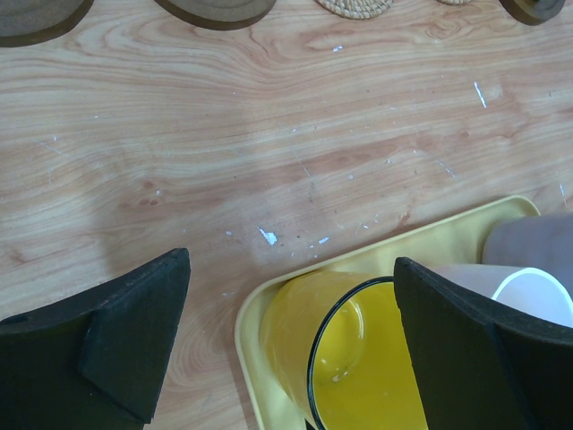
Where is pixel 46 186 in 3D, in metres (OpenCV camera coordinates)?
(-0.138, -0.018, 0.194)

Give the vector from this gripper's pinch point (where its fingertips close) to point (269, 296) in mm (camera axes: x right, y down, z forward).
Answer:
(-14, 33, 82)

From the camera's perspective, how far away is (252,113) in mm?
244

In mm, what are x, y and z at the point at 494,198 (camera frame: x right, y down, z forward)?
(192, -19, 328)

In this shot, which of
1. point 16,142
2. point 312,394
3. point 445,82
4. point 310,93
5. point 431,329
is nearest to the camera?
point 431,329

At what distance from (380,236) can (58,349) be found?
0.239 metres

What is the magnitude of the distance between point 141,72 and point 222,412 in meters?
0.221

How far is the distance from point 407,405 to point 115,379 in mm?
161

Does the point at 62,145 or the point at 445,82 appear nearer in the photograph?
the point at 62,145

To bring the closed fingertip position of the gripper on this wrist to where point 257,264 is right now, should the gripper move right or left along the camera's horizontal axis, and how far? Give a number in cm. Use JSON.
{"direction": "left", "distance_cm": 2.3}

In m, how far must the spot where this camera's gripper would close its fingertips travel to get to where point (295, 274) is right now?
0.087

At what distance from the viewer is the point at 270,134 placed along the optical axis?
0.248 metres

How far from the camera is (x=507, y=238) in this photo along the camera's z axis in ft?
0.983

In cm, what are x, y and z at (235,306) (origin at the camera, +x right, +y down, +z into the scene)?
(-3.7, 5.8, 22.9)

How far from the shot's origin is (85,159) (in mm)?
203

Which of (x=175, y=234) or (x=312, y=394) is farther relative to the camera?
(x=175, y=234)

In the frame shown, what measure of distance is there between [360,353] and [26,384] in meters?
0.215

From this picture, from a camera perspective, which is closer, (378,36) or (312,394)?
(312,394)

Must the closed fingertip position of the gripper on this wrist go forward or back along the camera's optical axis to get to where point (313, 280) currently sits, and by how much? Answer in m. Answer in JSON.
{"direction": "forward", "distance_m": 0.060}

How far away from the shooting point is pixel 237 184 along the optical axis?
9.30 inches

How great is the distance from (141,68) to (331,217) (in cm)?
16.2

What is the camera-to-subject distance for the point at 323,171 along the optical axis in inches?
10.30

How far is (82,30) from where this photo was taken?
0.681ft

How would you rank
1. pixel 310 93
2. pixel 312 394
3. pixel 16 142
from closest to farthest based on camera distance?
pixel 312 394, pixel 16 142, pixel 310 93

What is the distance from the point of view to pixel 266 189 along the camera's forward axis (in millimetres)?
244

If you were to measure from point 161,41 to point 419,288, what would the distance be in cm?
21.6

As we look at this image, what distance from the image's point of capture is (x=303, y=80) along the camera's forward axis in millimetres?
261
